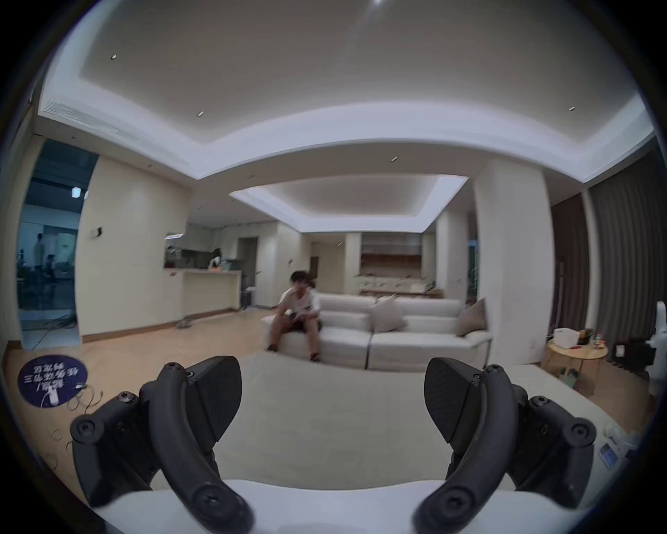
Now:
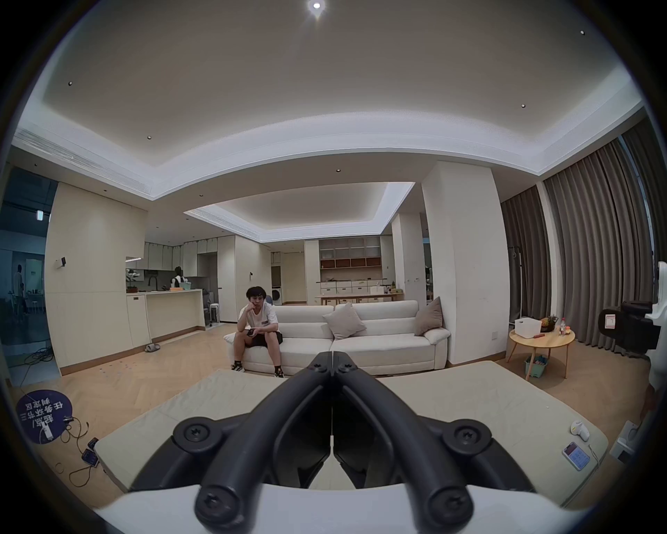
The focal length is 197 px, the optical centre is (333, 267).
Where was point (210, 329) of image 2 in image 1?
[243, 312]
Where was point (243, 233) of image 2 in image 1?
[286, 220]
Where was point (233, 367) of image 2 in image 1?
[269, 350]
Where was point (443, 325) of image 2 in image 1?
[486, 328]
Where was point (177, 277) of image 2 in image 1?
[216, 259]
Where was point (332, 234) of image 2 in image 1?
[376, 228]
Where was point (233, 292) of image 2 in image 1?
[271, 277]
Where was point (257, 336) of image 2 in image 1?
[297, 321]
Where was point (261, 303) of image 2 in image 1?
[305, 288]
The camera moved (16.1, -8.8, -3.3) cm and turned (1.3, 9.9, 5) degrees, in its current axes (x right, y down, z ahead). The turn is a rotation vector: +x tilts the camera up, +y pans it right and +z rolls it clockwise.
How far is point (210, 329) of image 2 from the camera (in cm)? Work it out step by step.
Match in image 1: (243, 312)
Lens distortion: too large to triangulate
Depth ≈ 397.1 cm
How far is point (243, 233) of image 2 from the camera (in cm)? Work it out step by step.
Match in image 1: (286, 220)
Lens distortion: too large to triangulate
Depth ≈ 495.3 cm
